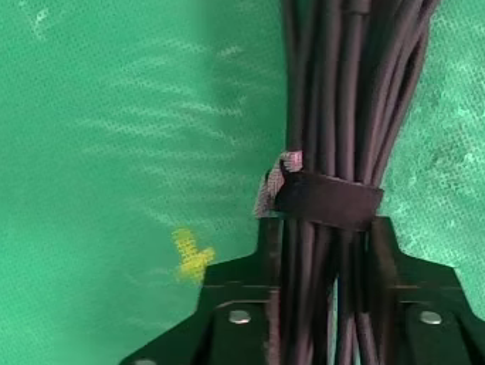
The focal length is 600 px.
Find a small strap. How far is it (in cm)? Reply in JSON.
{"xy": [324, 199], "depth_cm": 14.1}
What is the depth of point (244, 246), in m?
0.17
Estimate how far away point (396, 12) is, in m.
0.14
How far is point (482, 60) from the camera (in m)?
0.15
